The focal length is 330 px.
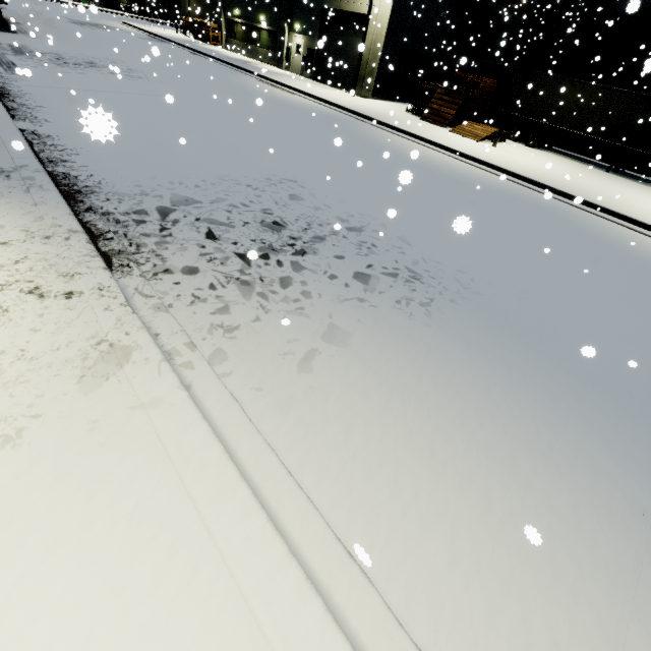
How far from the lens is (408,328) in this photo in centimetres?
480

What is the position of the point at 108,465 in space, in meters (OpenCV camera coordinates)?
(-1.64, 1.06, 2.46)

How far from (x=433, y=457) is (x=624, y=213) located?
45.0 ft

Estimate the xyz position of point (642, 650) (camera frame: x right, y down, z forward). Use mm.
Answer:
(2363, 2424, 2428)

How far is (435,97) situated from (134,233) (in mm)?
21756

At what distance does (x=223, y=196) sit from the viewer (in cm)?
709

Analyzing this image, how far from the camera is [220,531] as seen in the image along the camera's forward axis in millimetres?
2244

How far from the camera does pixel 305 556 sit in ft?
7.88

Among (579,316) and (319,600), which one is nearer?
(319,600)

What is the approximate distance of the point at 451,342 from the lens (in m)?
4.76

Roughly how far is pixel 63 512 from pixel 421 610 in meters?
2.60

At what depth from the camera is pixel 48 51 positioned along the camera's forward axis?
1611cm

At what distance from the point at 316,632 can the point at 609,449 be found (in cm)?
386

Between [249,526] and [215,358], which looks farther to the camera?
[215,358]

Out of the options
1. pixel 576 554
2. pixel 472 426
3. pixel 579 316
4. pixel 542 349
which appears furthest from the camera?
pixel 579 316

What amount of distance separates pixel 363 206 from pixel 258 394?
6.23 metres

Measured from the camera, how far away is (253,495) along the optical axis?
2.46 meters

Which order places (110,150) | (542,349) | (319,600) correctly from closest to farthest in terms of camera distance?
1. (319,600)
2. (542,349)
3. (110,150)

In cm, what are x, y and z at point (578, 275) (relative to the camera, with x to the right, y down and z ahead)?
(580, -115, 746)

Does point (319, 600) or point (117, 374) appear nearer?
point (319, 600)

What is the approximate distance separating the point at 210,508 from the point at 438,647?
6.04 feet

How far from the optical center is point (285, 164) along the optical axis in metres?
9.62

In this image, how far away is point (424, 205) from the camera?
29.9ft
